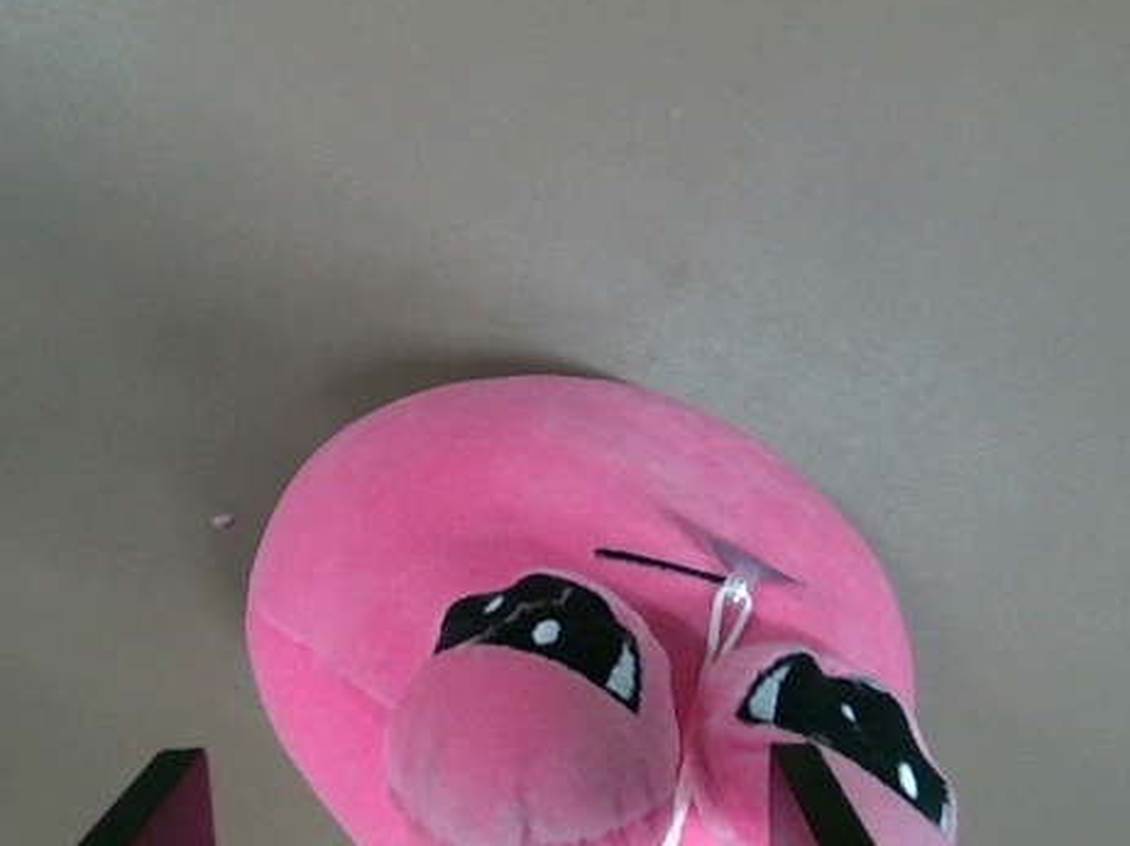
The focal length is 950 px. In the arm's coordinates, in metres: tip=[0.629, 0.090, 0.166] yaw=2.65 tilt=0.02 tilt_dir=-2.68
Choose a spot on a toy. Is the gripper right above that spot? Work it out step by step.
Toy: at (549, 685)
Spot straight below the gripper: (491, 763)
Offset right in the picture: about 0.010 m
Offset up in the picture: about 0.015 m
Picture right, in the arm's axes = (cos(yaw), sin(yaw)) = (cos(2.65), sin(2.65)) = (-0.882, 0.472)
Picture up, in the arm's axes = (-sin(yaw), cos(yaw)) = (-0.472, -0.882)
Move = offset right * picture right + offset up * picture up = 0.010 * (-0.882, 0.472) + 0.015 * (-0.472, -0.882) = (-0.016, -0.009) m
Target = tip + move = (0.629, 0.090) + (-0.016, -0.009) = (0.613, 0.081) m
Distance to move = sqrt((-0.016)^2 + (-0.009)^2) = 0.018 m
Lined up (within 0.02 m)? 0.018 < 0.02, so yes
